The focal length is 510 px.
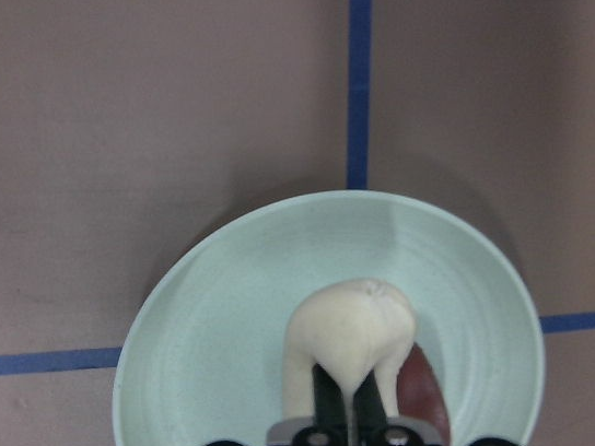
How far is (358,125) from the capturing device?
229mm

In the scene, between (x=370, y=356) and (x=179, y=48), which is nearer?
(x=370, y=356)

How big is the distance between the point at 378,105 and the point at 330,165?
35 mm

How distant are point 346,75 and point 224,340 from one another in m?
0.14

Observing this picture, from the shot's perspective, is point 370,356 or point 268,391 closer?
point 370,356

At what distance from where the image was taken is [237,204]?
23.1 centimetres

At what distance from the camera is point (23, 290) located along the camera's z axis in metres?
0.23

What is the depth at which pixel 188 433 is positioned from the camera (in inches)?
9.79

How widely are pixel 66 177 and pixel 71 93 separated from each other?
3.6 cm

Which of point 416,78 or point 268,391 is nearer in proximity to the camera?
point 416,78

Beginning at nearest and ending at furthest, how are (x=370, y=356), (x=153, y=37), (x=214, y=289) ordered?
(x=370, y=356) < (x=153, y=37) < (x=214, y=289)

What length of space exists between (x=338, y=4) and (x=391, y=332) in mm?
140

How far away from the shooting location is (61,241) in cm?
22.5

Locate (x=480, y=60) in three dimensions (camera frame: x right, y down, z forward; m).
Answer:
(0.084, -0.074, 0.229)

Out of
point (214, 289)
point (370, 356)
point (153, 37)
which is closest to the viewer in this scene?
point (370, 356)

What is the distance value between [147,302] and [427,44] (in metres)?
0.17

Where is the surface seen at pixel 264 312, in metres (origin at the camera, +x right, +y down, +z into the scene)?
(-0.016, 0.042, 0.242)

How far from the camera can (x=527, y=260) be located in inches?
10.11

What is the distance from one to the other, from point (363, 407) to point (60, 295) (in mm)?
160

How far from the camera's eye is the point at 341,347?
0.16 meters

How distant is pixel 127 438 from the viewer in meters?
0.23

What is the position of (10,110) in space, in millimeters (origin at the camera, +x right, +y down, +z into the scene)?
(-119, -46, 209)

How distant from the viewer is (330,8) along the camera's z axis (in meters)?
0.21
